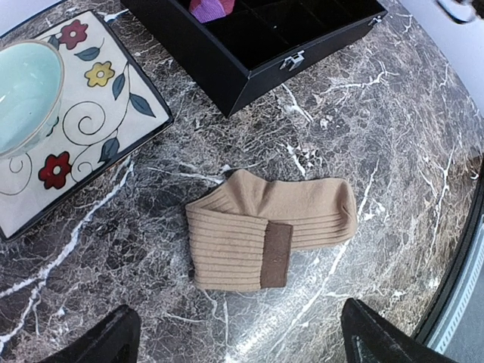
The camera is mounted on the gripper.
Does the pale green bowl at 31,63 sit on the left-hand side of the gripper in this picture? Reply YES or NO.

YES

Compute the x-y correction (end-effector frame, no approach) needed to point the gripper at the flower-patterned square plate at 113,110.

To aim the arm at the flower-patterned square plate at 113,110, jog it 5.0 inches left and 2.3 inches up.

How much left-right adjustment before the fingers are lined up with the tan sock at 247,224?

To be in line with the tan sock at 247,224, the fingertips should slide 0.3 inches right.

In the direction the gripper is pointing, how far off is the pale green bowl at 31,63?

In the pointing direction, the distance still to close between the jaws and the pale green bowl at 31,63 is 5.6 inches.

Tell me how far into the scene the tan sock at 247,224 sits, measured from the camera.

The range from the camera to the tan sock at 247,224 is 9.5 inches.

